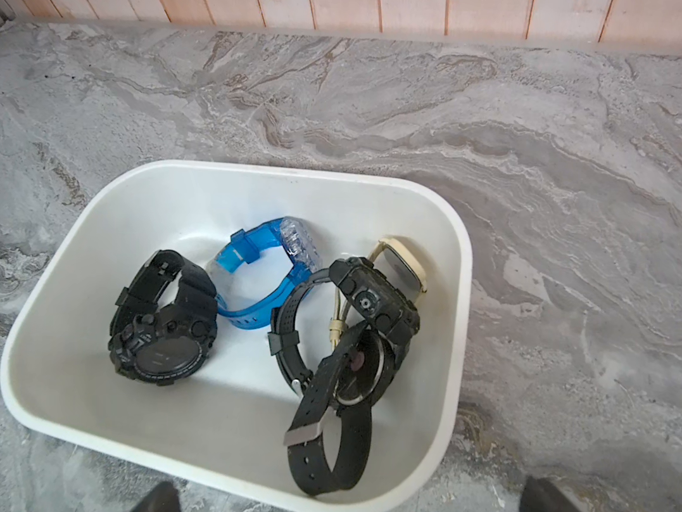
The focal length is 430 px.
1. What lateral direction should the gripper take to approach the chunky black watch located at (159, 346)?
Left
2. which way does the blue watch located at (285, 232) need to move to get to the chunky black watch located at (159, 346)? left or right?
Left
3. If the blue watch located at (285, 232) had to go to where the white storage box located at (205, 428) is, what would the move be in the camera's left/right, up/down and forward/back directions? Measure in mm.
46mm left / 112mm down / 16mm back
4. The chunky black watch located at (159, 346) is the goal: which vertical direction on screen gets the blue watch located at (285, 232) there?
Down
